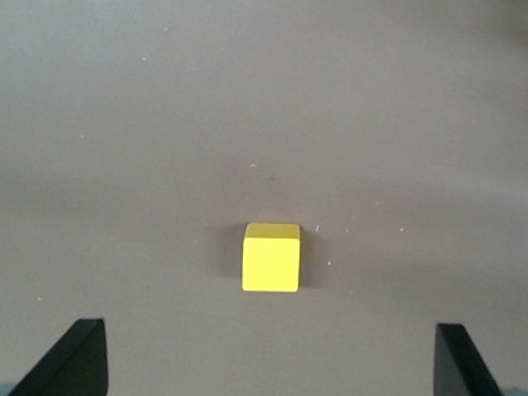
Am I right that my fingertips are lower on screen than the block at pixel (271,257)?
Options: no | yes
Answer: yes
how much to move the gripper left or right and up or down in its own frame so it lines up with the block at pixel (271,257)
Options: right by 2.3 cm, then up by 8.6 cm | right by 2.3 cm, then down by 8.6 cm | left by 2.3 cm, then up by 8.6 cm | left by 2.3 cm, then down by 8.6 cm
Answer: left by 2.3 cm, then down by 8.6 cm
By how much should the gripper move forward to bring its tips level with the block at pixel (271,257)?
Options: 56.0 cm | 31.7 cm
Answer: 31.7 cm
